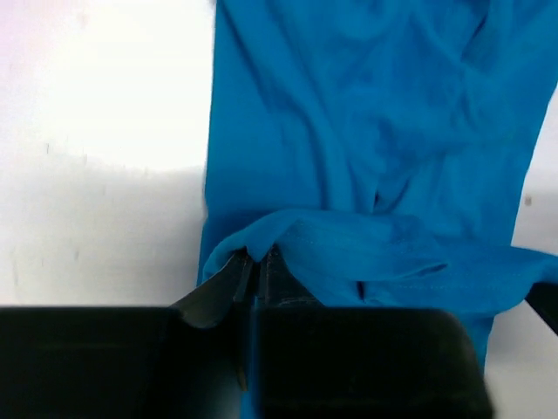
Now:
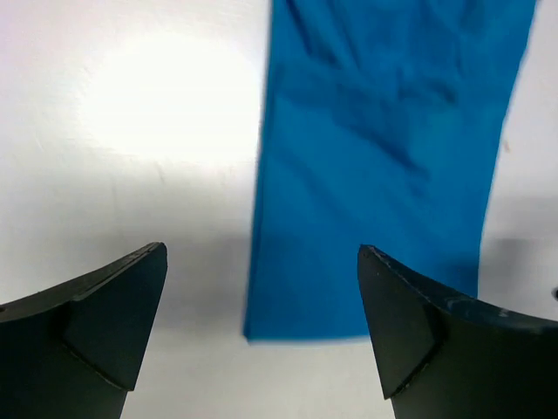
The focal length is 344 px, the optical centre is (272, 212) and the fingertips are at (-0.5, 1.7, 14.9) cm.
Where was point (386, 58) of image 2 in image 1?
[361, 94]
